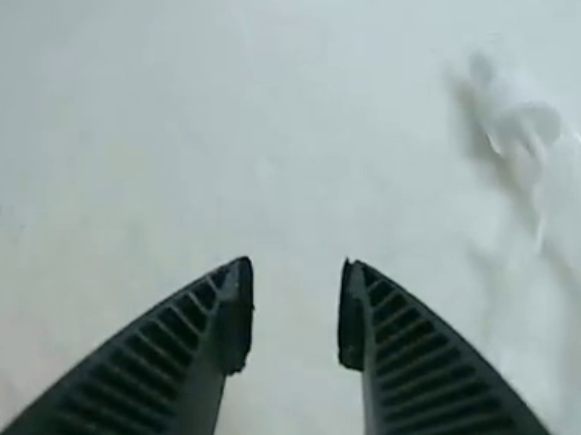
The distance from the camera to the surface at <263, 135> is 266 millimeters.
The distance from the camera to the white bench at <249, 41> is 299 millimeters.
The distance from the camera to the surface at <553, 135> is 242 millimeters.
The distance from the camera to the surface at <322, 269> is 229 millimeters.
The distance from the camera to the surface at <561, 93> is 259 millimeters.
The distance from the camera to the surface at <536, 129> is 239 millimeters.
